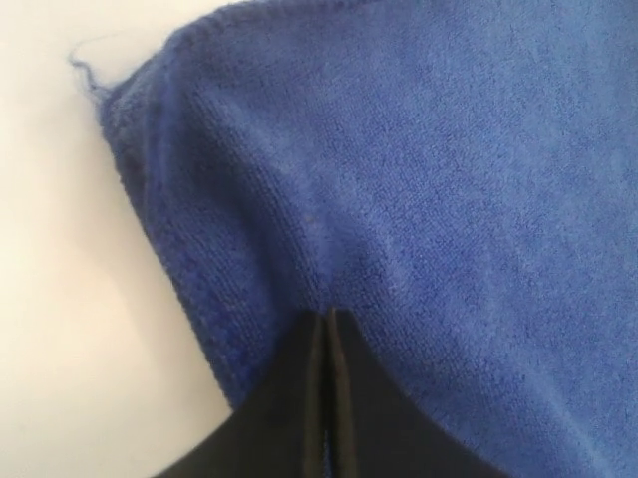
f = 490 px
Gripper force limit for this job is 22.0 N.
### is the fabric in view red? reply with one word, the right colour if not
Blue

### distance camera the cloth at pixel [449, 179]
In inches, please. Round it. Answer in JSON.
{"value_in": 6}

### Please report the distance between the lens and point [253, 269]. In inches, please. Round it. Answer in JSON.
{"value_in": 5}

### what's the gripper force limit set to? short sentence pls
The gripper force limit is 22.0 N.

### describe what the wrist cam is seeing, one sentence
A piece of soft fabric with a folded edge and a loose thread at one corner lies on a pale surface, with the dark gripper tips at the bottom of the frame.

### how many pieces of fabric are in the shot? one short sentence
There is one piece of fabric.

